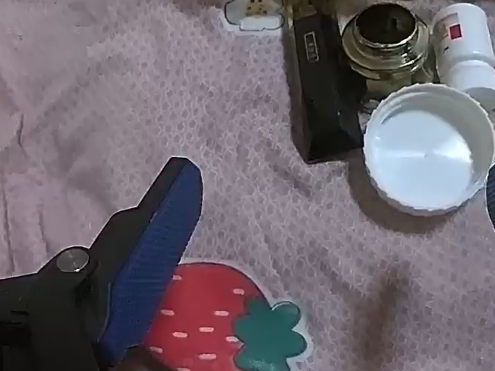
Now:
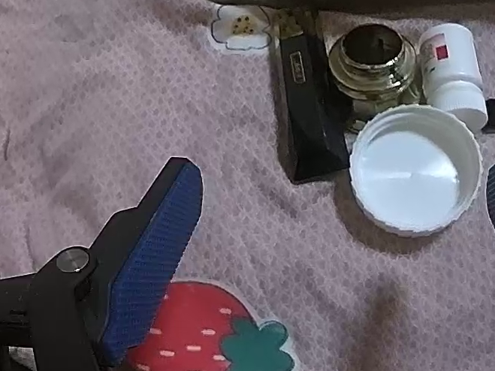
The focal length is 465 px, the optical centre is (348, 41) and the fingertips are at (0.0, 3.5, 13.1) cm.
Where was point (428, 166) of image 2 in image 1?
[442, 145]
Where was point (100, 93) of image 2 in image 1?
[114, 76]
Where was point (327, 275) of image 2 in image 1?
[341, 256]
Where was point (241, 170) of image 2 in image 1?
[256, 149]
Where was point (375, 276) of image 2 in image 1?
[390, 257]
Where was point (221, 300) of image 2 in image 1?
[235, 280]
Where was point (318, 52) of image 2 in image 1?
[332, 32]
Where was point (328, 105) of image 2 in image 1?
[342, 85]
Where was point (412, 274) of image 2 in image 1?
[427, 254]
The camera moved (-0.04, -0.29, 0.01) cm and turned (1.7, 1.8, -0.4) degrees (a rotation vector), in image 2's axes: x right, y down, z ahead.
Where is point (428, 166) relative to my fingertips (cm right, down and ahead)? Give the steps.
Match in image 1: (442, 145)
Lens distortion: small
With the camera's turn undone = (442, 145) rotated by (-1.7, -1.8, 0.4) degrees = (427, 160)
Shift in y = 160 − 166 = -6 px, too small to triangulate
Estimated depth ≈ 17.4 cm
Right of the camera ≈ 3.1 cm
Down from the camera ≈ 4.8 cm
Offset = (right, down, depth) − fingertips = (3.1, 4.8, 17.4) − (0.0, 3.5, 13.1) = (3.1, 1.3, 4.3) cm
Between the fingers? no
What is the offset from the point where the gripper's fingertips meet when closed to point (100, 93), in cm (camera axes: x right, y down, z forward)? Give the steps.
Match in image 1: (114, 76)
Lens distortion: too large to triangulate
Estimated depth ≈ 18.7 cm
Right of the camera ≈ -11.2 cm
Down from the camera ≈ 2.3 cm
Offset = (right, down, depth) − fingertips = (-11.2, 2.3, 18.7) − (0.0, 3.5, 13.1) = (-11.2, -1.2, 5.6) cm
Between the fingers? no
